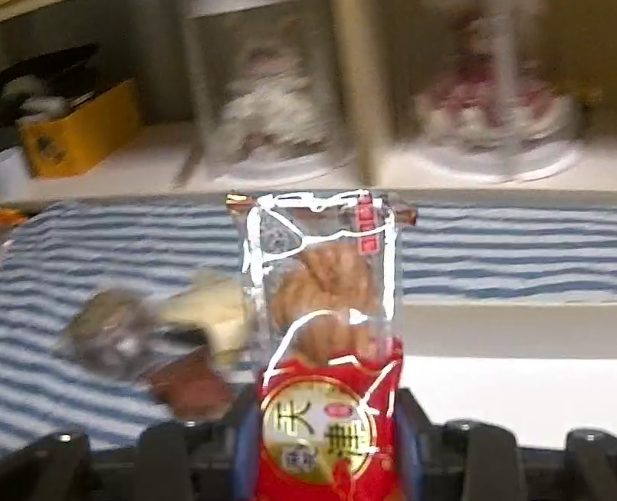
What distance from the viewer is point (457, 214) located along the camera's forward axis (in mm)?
536

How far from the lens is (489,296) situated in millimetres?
435

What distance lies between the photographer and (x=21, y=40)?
2.982 feet

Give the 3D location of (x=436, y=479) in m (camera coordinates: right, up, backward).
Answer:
(0.022, -0.039, -0.090)

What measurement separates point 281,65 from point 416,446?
551 millimetres

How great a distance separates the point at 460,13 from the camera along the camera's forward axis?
55.9cm

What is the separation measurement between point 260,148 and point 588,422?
44.7cm

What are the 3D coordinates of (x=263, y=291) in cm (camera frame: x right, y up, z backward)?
(-1.1, -1.0, -14.4)

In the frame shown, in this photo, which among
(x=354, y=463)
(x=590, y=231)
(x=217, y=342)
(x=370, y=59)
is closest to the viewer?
(x=354, y=463)

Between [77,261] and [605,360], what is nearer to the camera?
[605,360]

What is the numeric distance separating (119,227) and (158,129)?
0.307 m

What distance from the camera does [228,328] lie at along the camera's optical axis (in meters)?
0.427

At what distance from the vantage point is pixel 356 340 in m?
0.133

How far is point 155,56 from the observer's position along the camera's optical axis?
88.7cm

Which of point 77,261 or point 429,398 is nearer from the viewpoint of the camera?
point 429,398

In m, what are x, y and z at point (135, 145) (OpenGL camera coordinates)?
(-0.265, 0.160, -0.834)

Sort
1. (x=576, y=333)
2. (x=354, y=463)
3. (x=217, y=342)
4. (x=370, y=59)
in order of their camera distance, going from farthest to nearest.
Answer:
(x=370, y=59), (x=217, y=342), (x=576, y=333), (x=354, y=463)

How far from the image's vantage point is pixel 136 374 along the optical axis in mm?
424

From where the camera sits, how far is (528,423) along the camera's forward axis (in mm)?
340

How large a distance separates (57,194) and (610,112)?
74.9 centimetres

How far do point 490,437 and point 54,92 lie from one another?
86.1 cm

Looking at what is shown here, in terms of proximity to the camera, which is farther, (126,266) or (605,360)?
(126,266)

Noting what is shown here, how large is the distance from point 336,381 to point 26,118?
2.536ft
